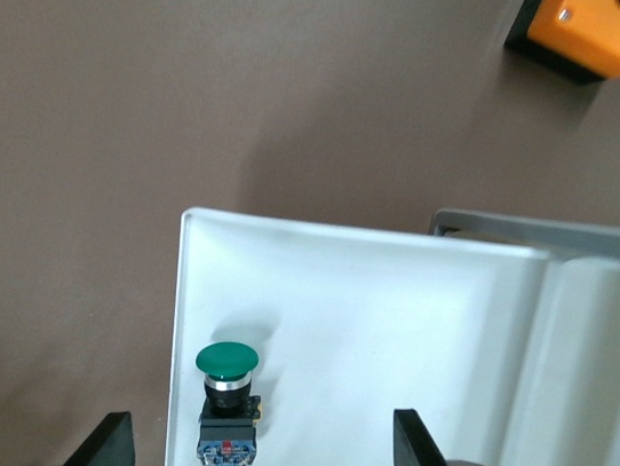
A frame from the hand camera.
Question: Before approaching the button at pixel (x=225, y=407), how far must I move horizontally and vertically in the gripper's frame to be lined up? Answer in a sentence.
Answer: Move 2.8 cm to the left and 4.2 cm down.

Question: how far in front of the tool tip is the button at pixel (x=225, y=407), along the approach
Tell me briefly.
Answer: 9.9 cm more.

